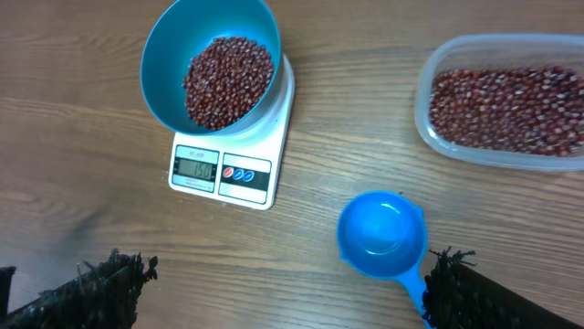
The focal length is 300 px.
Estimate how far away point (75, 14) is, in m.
0.523
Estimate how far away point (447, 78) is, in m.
0.315
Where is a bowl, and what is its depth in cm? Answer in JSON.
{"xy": [197, 21], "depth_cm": 35.7}
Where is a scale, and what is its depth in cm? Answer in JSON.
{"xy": [224, 170], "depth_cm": 38.6}
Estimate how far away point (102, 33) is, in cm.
50.0
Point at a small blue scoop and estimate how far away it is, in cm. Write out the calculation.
Pixel: (381, 234)
Opposite edges: (372, 277), (419, 208)
Size in the image = √((419 − 372)² + (277 − 208)²) = 83 px
Physical size ≈ 8.4 cm
Depth = focal length × physical size ÷ size in the image = 300 × 8.4 ÷ 83 = 30.4 cm
